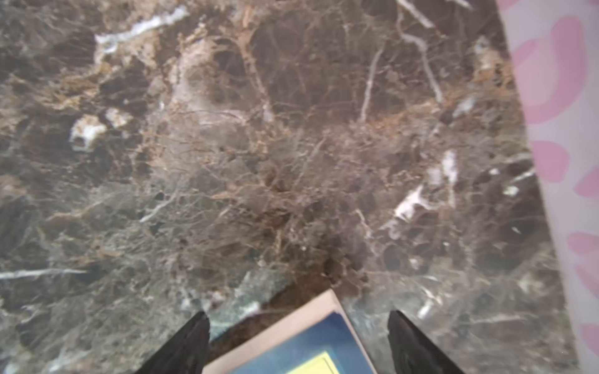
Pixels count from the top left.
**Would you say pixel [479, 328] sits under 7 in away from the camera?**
yes

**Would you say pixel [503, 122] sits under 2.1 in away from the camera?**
no

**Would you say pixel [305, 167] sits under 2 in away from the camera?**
no

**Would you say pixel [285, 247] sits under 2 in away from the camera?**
no

